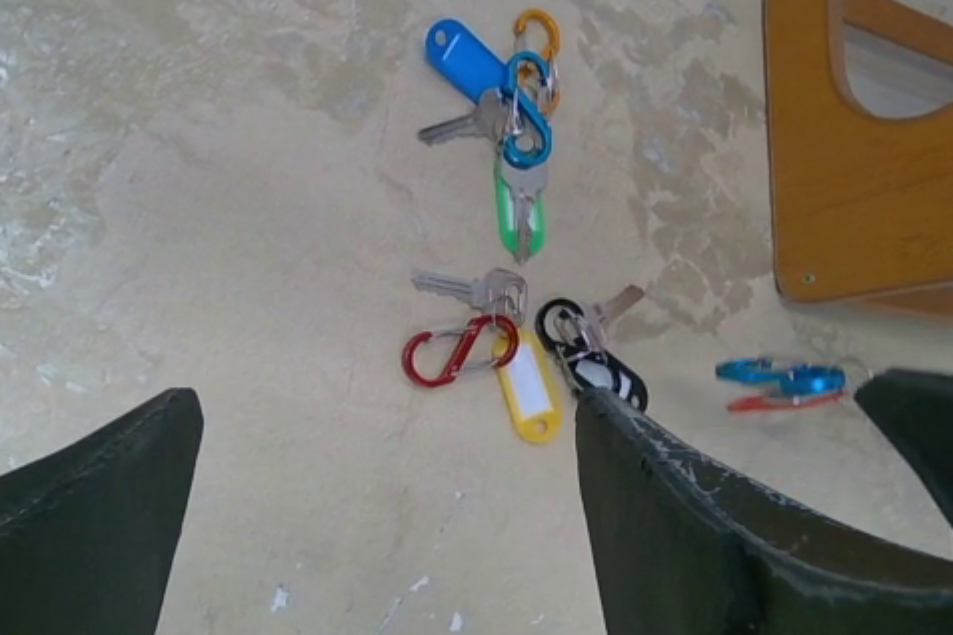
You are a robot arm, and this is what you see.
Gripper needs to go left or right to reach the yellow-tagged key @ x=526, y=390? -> right
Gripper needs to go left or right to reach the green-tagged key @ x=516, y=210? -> right
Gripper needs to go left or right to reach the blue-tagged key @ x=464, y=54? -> right
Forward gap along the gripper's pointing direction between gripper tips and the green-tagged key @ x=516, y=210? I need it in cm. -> about 16.8 cm
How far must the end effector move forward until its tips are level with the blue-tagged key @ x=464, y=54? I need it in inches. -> about 8.3 in
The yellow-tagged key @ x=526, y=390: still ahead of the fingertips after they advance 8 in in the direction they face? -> no
